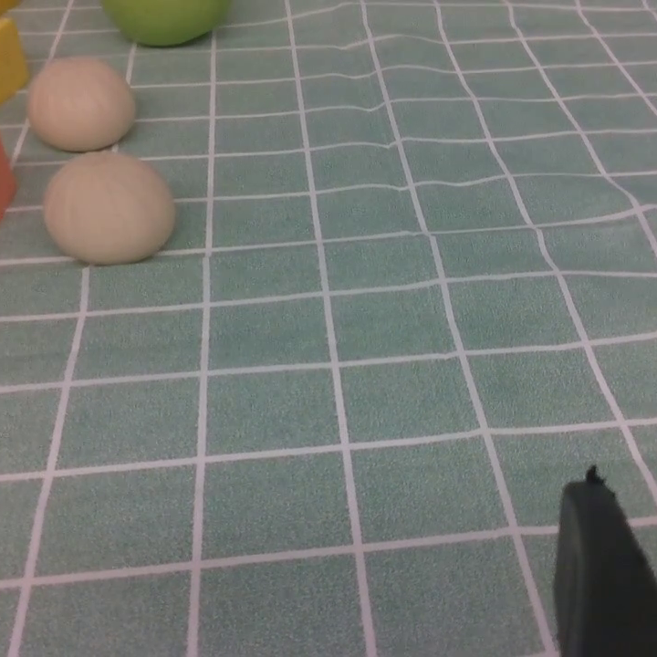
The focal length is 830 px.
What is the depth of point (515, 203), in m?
0.377
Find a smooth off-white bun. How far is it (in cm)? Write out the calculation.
Pixel: (109, 208)
Edges: (44, 208), (174, 208)
Size in the image = 174 - 44 = 130 px
Physical size ≈ 5.2 cm
Distance from the camera = focal length × physical size / size in the image = 830 × 5.2 / 130 = 33.2 cm
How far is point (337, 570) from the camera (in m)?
0.245
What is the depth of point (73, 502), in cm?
26.5
